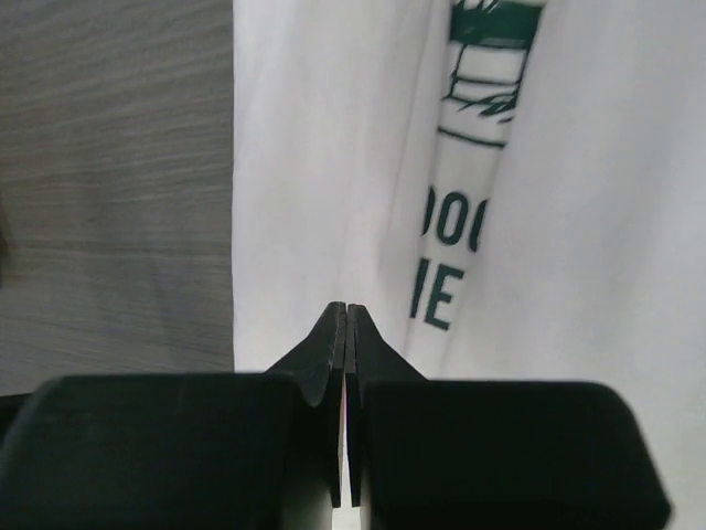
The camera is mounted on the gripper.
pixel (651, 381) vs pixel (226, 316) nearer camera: pixel (651, 381)
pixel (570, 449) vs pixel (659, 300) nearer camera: pixel (570, 449)
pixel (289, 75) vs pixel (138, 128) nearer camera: pixel (289, 75)
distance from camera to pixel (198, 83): 21 centimeters
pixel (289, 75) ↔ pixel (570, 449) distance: 19 centimeters
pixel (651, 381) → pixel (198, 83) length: 24 centimeters
